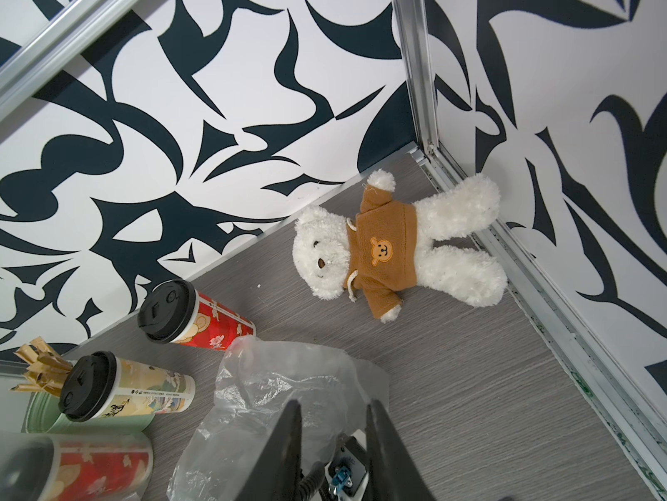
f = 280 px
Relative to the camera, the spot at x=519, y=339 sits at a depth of 0.363 metres.
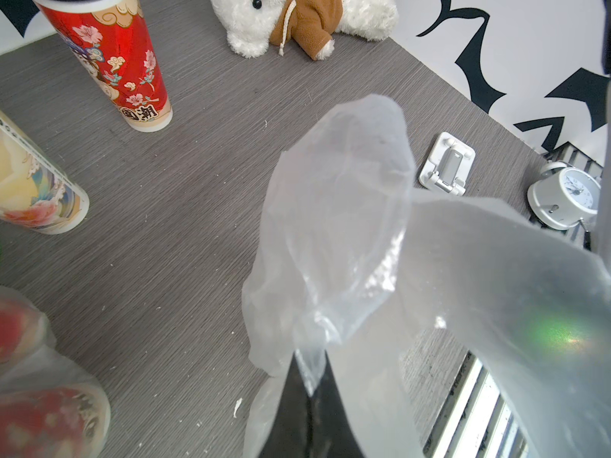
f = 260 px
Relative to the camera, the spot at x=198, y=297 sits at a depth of 0.292 metres.
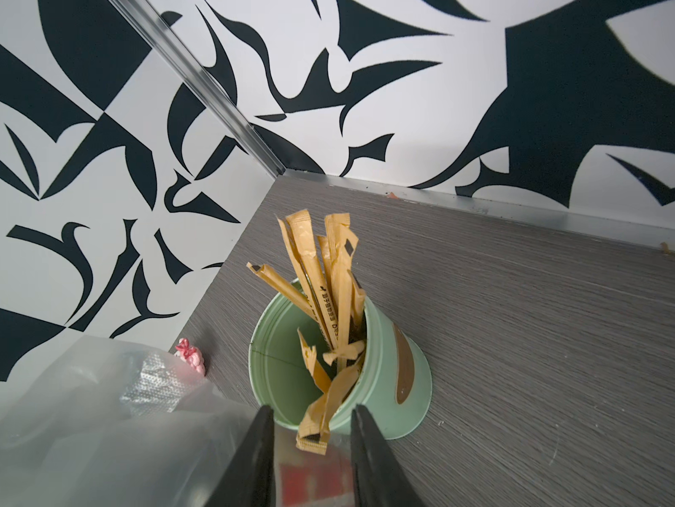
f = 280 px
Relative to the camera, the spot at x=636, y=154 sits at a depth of 0.245 metres.
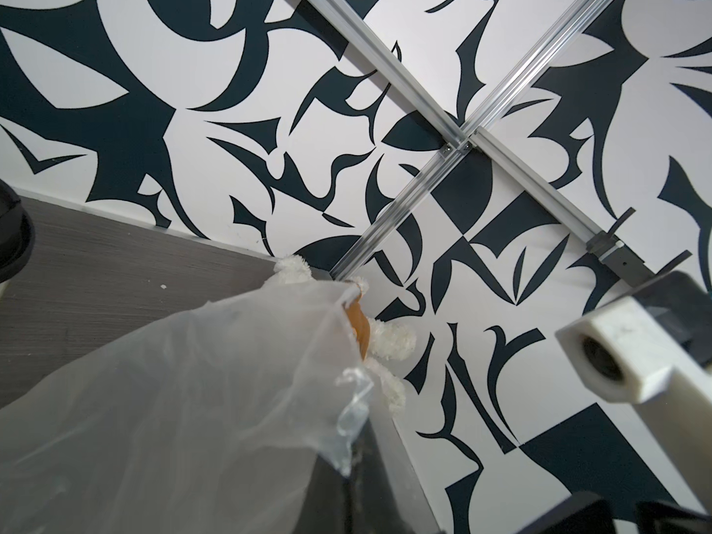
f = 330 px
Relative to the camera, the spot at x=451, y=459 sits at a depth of 0.625 metres.
